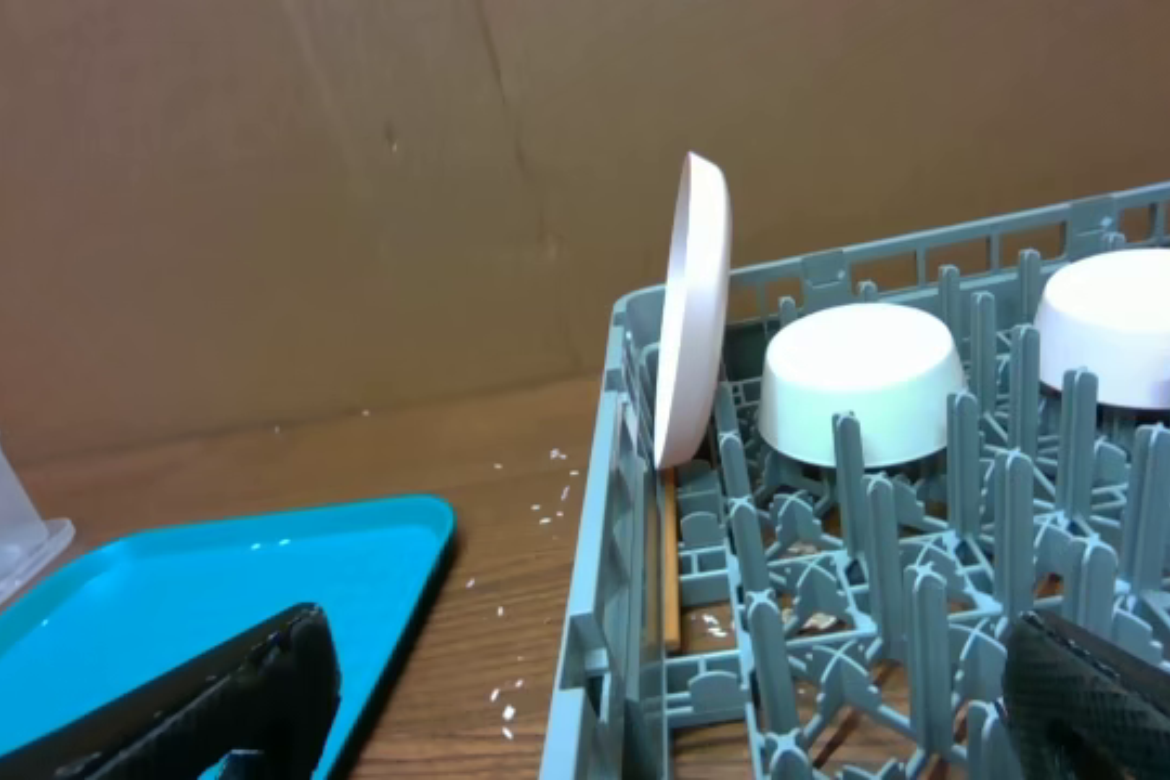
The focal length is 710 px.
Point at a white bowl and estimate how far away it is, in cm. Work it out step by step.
Position in the image: (863, 360)
Opposite edges: (763, 380), (962, 389)
Apparent size = sqrt((962 - 763)**2 + (389 - 380)**2) = 199 px
Actual size ~ 10.0 cm
Distance = focal length * actual size / apparent size = 710 * 10.0 / 199 = 35.7 cm
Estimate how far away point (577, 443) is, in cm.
54.0
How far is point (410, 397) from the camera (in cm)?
67.4
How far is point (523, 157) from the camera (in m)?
0.57
